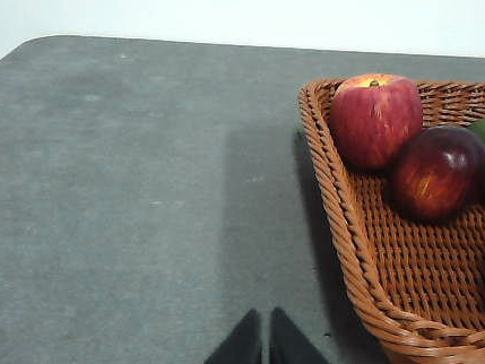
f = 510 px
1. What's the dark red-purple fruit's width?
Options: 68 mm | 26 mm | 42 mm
68 mm
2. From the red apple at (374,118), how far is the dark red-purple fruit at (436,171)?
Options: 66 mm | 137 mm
66 mm
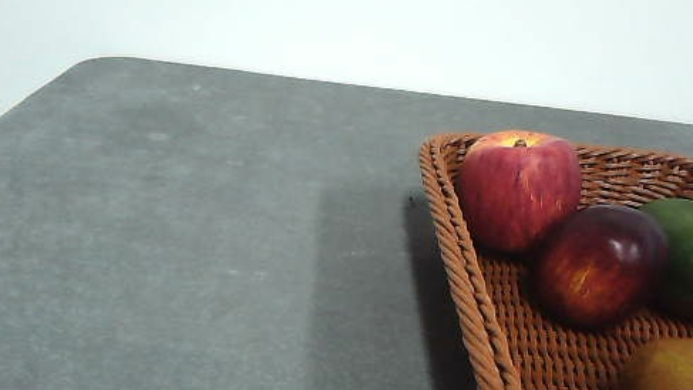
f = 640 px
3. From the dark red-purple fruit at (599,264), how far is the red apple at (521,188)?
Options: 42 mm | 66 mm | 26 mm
66 mm
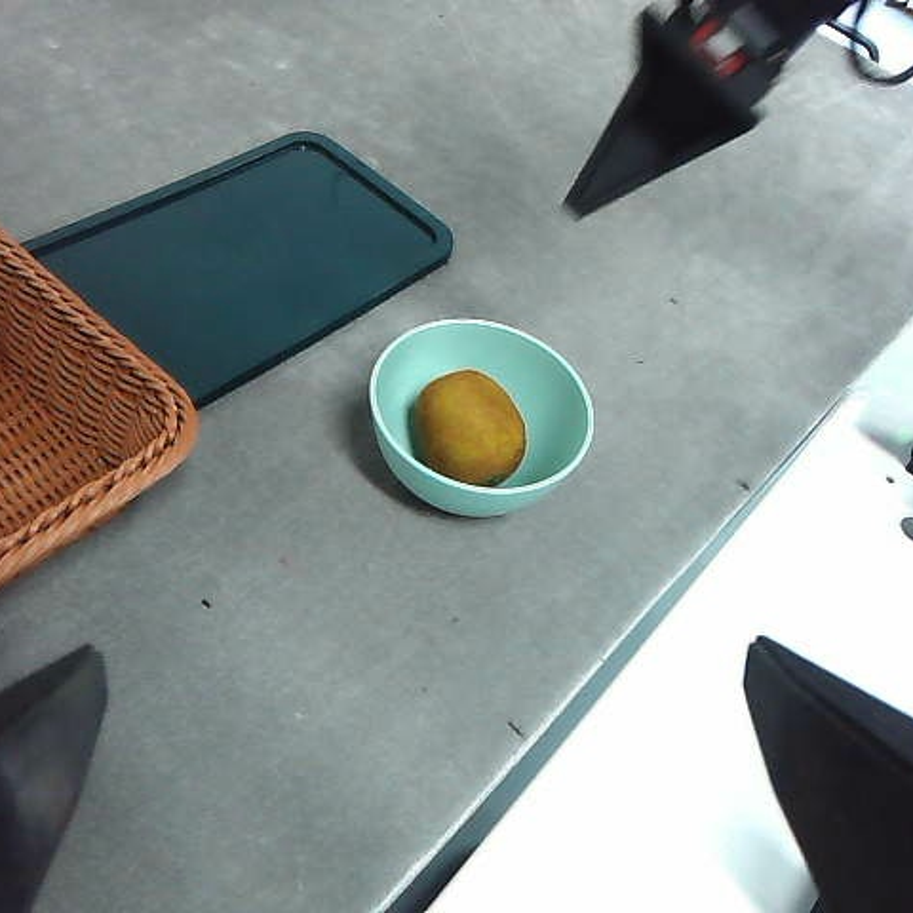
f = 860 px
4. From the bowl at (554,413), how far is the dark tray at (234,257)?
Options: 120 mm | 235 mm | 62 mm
235 mm
